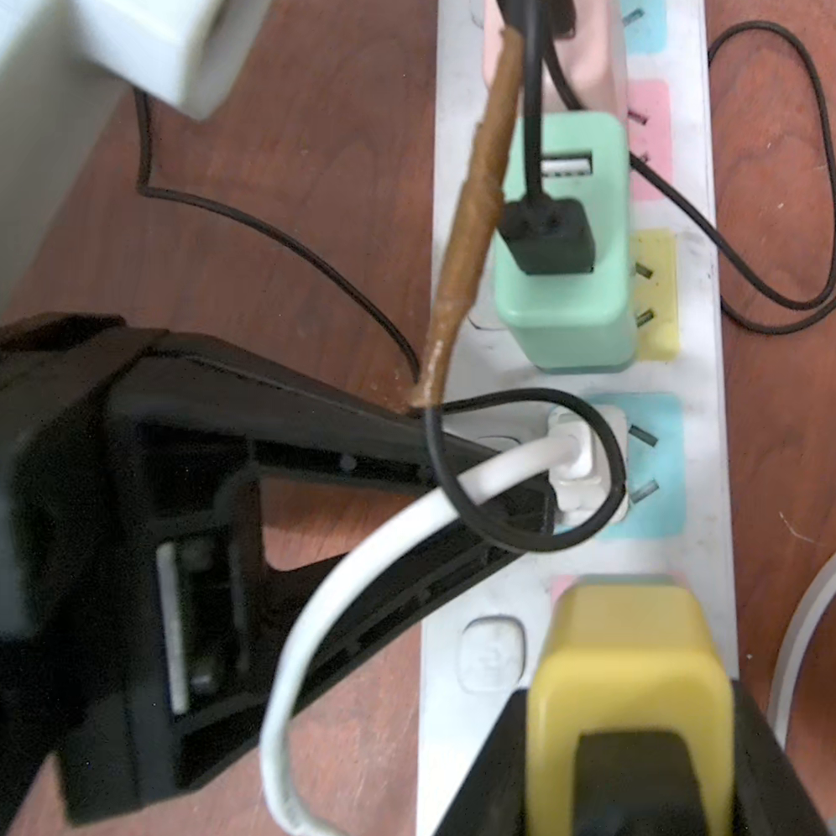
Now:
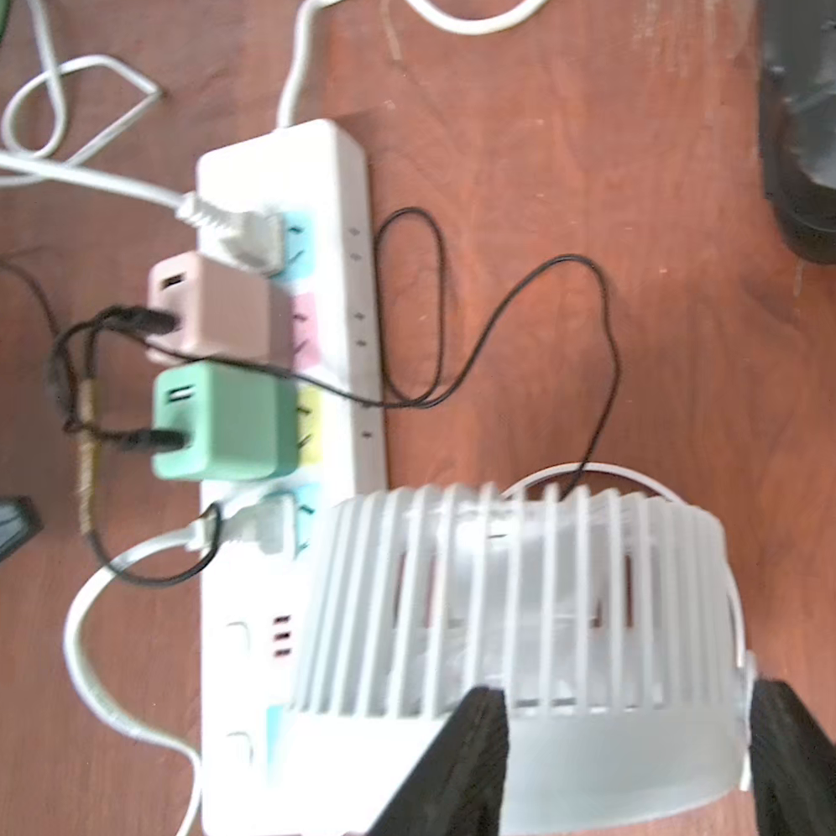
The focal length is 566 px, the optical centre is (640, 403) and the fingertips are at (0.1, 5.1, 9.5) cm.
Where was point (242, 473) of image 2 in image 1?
[608, 347]
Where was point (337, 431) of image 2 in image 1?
[701, 328]
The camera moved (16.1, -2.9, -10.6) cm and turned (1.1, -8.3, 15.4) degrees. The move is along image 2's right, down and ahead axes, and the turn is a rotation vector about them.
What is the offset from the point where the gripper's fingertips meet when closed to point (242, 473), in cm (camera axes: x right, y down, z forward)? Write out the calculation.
In image 1: (608, 347)
Lens distortion: small
Without the rotation = (608, 347) rotated by (-1.1, 8.3, -15.4) degrees = (677, 357)
Parallax in x = 677 - 242 = 435 px
Pixels from centre = 677 - 640 = 37 px
Depth = (focal length * move right - pixels from centre * move ahead) / parallax = (566 * 16.1 - 37 * (-10.6)) / 435 = (9112.6 - (-392.2)) / 435 = 9504.8 / 435 = 21.9 cm
Right of the camera ~ -15.4 cm
Down from the camera ~ 2.5 cm
From the fingertips = (right, down, depth) - fingertips = (-15.4, 2.5, 21.9) - (0.1, 5.1, 9.5) = (-15.5, -2.6, 12.4) cm
Would closing now pinch that exact spot? no
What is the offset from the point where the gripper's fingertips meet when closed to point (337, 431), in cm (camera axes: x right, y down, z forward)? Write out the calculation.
In image 1: (701, 328)
Lens distortion: small
Without the rotation = (701, 328) rotated by (-1.1, 8.3, -15.4) degrees = (763, 312)
Parallax in x = 763 - 337 = 426 px
Pixels from centre = 763 - 640 = 123 px
Depth = (focal length * move right - pixels from centre * move ahead) / parallax = (566 * 16.1 - 123 * (-10.6)) / 426 = (9112.6 - (-1303.8)) / 426 = 10416.4 / 426 = 24.5 cm
Right of the camera = (x - centre x) * depth / focal length = (337 - 640) * 24.5 / 566 = -13.1 cm
Down from the camera = (y - centre y) * depth / focal length = (431 - 403) * 24.5 / 566 = 1.2 cm
From the fingertips = (right, down, depth) - fingertips = (-13.1, 1.2, 24.5) - (0.1, 5.1, 9.5) = (-13.2, -3.9, 15.0) cm
Would closing now pinch that exact spot? no
